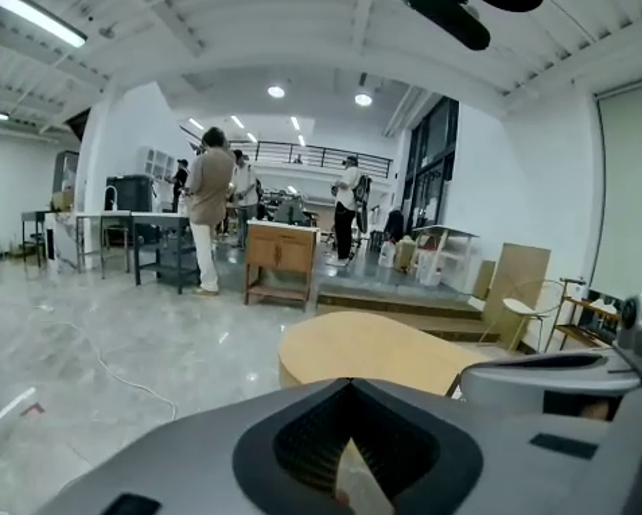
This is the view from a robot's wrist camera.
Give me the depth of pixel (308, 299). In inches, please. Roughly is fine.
Roughly 84 in.
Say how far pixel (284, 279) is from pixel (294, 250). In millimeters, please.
Roughly 516 mm.
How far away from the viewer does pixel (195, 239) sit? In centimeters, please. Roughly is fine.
Roughly 182 cm.
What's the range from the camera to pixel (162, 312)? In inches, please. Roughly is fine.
Roughly 57 in.
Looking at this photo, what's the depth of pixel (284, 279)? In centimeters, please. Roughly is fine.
Roughly 214 cm.
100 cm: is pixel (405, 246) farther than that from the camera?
Yes.
